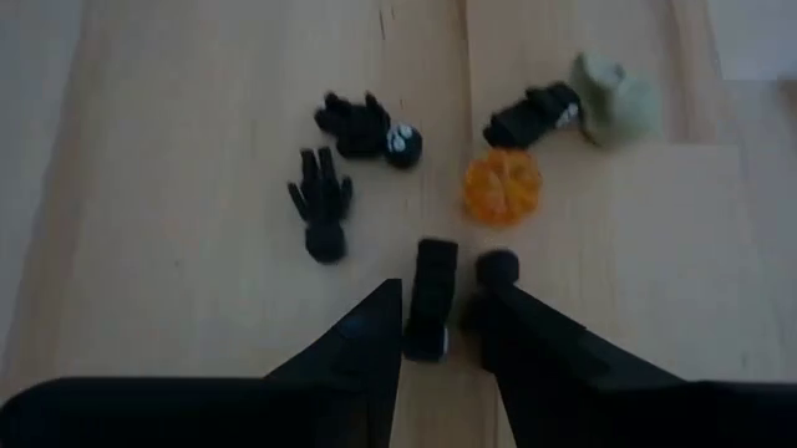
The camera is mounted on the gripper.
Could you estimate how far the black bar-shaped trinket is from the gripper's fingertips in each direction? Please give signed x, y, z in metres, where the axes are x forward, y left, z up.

0.007, 0.002, 0.003

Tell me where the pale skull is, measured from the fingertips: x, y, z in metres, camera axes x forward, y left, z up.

0.016, -0.057, 0.057

